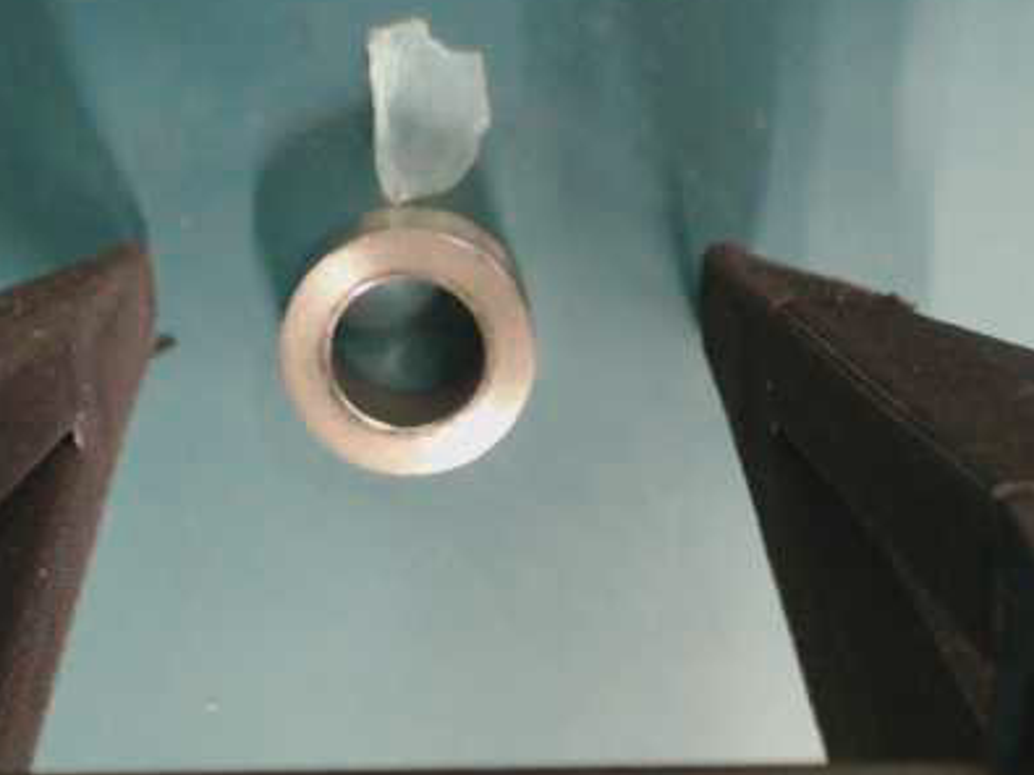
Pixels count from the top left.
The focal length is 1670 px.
**Question:** Along its longest axis, how long is the pale tape scrap?
**Answer:** 17 mm

**Question:** What depth would a depth sensor at the camera report for the washer?
**Answer:** 164 mm

**Question:** Looking at the picture, what's the actual width of the pale tape scrap?
**Answer:** 11 mm

**Question:** Distance of the pale tape scrap from the lens?
**Answer:** 157 mm

**Question:** Say how far the washer seen at (409,336) is from the pale tape scrap seen at (425,108).
**Answer:** 23 mm

